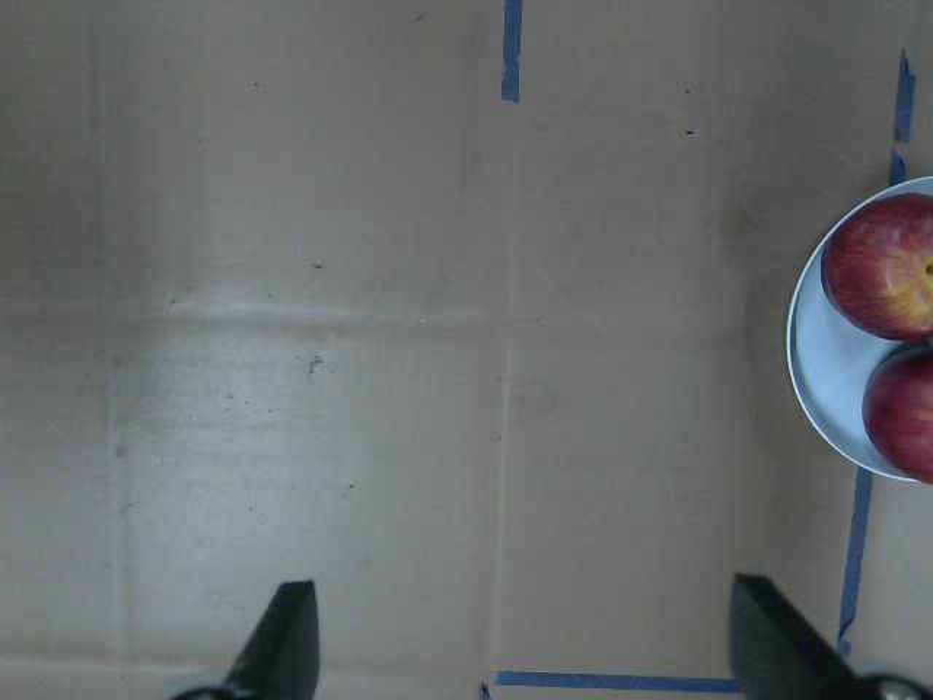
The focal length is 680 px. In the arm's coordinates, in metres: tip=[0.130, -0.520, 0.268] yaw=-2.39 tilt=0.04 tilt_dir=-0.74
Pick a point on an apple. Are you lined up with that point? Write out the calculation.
Apple: at (876, 261)
Spot straight below the gripper: (493, 416)
Gap right in the image ≈ 0.199 m
Gap up in the image ≈ 0.088 m
Image right, in the arm's axes = (cos(yaw), sin(yaw)) = (cos(-2.39), sin(-2.39)) = (-0.731, -0.683)
Image up, in the arm's axes = (-sin(yaw), cos(yaw)) = (0.683, -0.731)
Move = gap right * image right + gap up * image up = 0.199 * (-0.731, -0.683) + 0.088 * (0.683, -0.731) = (-0.085, -0.200) m
Target = tip + move = (0.130, -0.520) + (-0.085, -0.200) = (0.045, -0.720) m
Length of the move = sqrt((-0.085)^2 + (-0.200)^2) = 0.217 m
Lined up (within 0.02 m)? 0.217 >= 0.02, so no
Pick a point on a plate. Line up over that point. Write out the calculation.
Plate: at (834, 358)
Spot straight below the gripper: (493, 416)
Gap right in the image ≈ 0.210 m
Gap up in the image ≈ 0.033 m
Image right, in the arm's axes = (cos(yaw), sin(yaw)) = (cos(-2.39), sin(-2.39)) = (-0.731, -0.683)
Image up, in the arm's axes = (-sin(yaw), cos(yaw)) = (0.683, -0.731)
Move = gap right * image right + gap up * image up = 0.210 * (-0.731, -0.683) + 0.033 * (0.683, -0.731) = (-0.131, -0.168) m
Target = tip + move = (0.130, -0.520) + (-0.131, -0.168) = (-0.001, -0.688) m
Length of the move = sqrt((-0.131)^2 + (-0.168)^2) = 0.213 m
Lined up already (within 0.02 m)? 0.213 >= 0.02, so no
